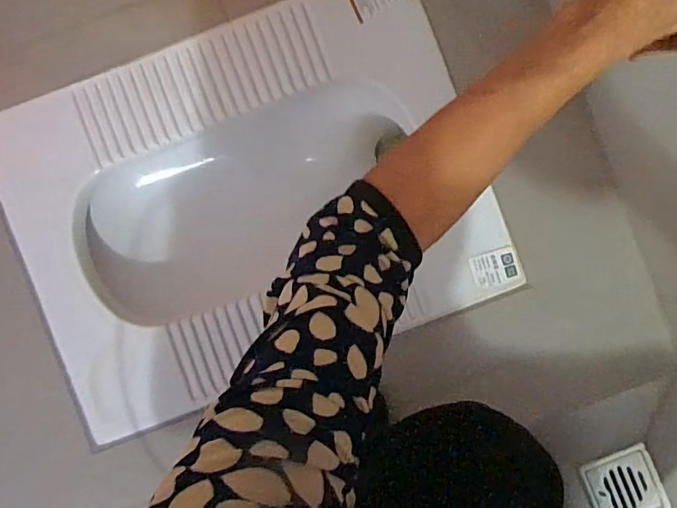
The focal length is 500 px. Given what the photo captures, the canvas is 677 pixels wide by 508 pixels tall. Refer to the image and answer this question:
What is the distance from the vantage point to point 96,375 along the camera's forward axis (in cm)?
67.7

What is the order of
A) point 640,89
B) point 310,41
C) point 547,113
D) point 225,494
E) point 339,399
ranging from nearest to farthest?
1. point 225,494
2. point 339,399
3. point 547,113
4. point 640,89
5. point 310,41

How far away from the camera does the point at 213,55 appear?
25.16 inches

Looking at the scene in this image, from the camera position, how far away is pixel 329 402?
0.744ft

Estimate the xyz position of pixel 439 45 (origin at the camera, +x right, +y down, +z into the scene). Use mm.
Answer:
(131, -270, 635)

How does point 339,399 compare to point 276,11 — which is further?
point 276,11

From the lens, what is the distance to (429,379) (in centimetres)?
62.8

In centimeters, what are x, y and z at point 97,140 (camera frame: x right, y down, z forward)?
(-30.8, -14.6, 65.7)

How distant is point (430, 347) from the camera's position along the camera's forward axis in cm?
63.2

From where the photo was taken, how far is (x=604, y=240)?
2.031 feet

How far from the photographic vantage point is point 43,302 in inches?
26.14

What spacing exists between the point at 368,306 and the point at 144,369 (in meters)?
0.49

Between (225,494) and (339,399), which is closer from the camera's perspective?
(225,494)

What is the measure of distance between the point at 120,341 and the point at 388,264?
505 millimetres

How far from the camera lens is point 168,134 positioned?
0.65 metres

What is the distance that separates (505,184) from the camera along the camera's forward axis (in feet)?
2.04

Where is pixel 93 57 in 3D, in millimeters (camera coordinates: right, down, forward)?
(-340, -275, 707)

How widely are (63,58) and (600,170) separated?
72.5 cm

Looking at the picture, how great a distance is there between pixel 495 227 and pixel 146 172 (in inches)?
18.33

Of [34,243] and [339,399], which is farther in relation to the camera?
[34,243]

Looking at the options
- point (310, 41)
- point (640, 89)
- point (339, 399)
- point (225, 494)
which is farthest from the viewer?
point (310, 41)

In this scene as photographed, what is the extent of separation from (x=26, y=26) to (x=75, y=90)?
0.12 meters

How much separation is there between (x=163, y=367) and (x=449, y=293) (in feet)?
1.21
